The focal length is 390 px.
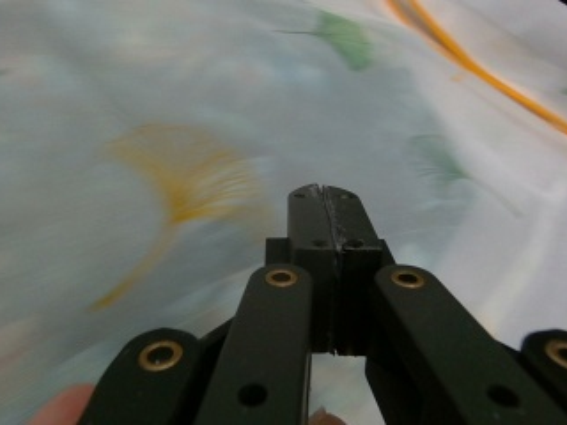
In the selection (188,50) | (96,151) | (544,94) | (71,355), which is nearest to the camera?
(71,355)

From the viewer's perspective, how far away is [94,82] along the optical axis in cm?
17.3

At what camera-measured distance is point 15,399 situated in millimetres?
109

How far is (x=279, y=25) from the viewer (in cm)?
23.0

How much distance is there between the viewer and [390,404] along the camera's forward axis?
2.72 inches

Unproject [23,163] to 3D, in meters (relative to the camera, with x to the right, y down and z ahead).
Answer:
(-0.099, -0.019, 0.146)

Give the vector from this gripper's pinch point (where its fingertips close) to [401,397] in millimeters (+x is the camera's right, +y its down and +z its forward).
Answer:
(11, 24, -48)

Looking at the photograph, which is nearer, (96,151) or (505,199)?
(96,151)

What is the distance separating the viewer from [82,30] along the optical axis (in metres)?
0.186

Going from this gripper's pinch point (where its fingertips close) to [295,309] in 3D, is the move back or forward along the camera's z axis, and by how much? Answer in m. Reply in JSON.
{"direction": "back", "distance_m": 0.052}

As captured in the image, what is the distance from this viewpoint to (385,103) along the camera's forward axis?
0.221 m

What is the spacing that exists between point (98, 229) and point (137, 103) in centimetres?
6.4

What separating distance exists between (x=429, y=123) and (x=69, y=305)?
203mm

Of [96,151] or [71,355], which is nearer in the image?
[71,355]

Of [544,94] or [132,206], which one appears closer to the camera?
[132,206]

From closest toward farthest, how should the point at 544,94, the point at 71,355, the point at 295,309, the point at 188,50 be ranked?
the point at 295,309 → the point at 71,355 → the point at 188,50 → the point at 544,94

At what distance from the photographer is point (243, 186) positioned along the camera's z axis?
0.544ft

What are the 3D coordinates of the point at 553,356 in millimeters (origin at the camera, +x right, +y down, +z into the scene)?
(39, 21, 56)

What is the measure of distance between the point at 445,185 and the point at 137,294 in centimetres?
15.8

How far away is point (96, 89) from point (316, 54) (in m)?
0.122

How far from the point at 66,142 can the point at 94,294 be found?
0.066 metres

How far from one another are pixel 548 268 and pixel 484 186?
0.051 meters

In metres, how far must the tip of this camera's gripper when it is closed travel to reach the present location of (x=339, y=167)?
0.079

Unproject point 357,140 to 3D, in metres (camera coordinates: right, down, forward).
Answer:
(0.038, -0.037, 0.197)

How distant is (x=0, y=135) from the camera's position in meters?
0.149

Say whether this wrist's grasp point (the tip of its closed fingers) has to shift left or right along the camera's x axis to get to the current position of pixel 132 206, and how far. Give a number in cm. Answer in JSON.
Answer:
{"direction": "left", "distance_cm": 6.8}

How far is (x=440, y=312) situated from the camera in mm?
63
